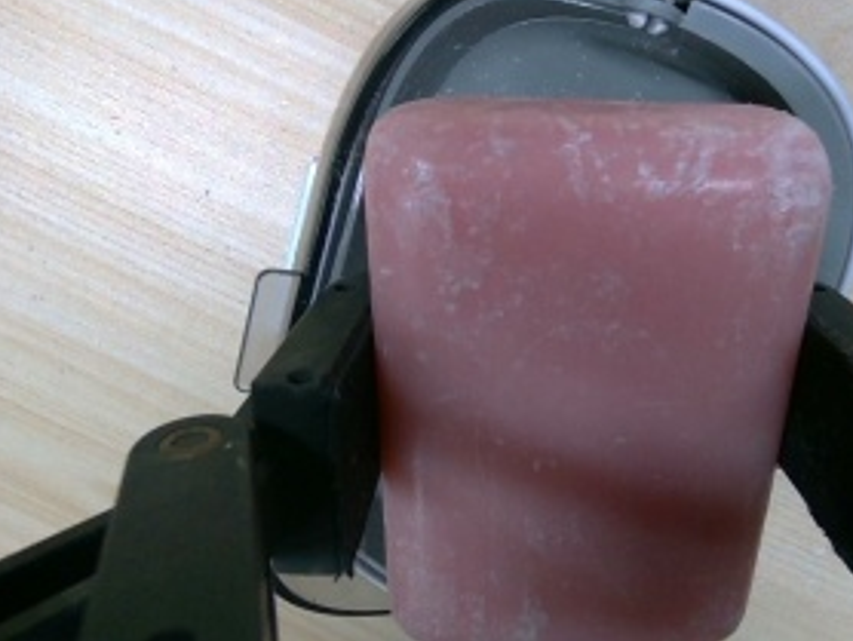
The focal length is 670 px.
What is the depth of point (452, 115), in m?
0.072
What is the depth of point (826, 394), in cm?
7.9
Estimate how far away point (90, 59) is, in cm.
15.9
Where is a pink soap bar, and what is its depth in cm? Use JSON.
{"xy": [593, 231], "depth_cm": 7.1}
